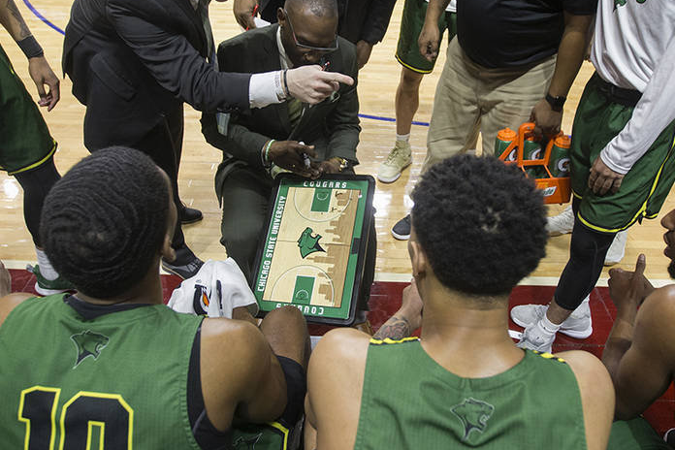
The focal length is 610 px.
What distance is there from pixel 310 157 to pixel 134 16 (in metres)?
0.81

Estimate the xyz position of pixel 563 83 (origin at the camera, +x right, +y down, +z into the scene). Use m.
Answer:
(0.86, -0.53, 2.29)

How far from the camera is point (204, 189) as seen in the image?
11.7 feet

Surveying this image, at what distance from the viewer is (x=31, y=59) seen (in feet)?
8.27

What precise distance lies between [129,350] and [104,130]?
141 centimetres

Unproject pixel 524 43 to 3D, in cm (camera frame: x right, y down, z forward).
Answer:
(76, -74, 245)

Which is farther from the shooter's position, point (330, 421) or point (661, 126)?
point (661, 126)

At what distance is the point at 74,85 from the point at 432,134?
1628mm

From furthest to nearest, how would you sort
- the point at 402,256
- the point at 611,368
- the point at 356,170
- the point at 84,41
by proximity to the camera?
the point at 356,170, the point at 402,256, the point at 84,41, the point at 611,368

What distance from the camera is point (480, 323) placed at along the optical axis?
1199 mm

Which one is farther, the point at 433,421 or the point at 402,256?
the point at 402,256

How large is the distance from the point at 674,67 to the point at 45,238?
1785 mm

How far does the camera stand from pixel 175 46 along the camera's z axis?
6.95ft

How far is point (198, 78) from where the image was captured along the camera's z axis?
6.91 feet

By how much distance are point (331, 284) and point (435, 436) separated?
1098mm

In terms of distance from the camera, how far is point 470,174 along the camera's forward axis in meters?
1.25

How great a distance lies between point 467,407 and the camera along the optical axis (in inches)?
44.1

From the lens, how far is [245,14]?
9.71ft

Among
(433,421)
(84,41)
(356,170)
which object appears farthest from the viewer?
(356,170)

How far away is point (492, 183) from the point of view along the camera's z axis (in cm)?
121

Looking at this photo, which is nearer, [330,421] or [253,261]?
[330,421]

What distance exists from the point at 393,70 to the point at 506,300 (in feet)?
14.0

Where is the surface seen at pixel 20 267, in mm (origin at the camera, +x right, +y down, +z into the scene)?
(-1512, 200, 2958)
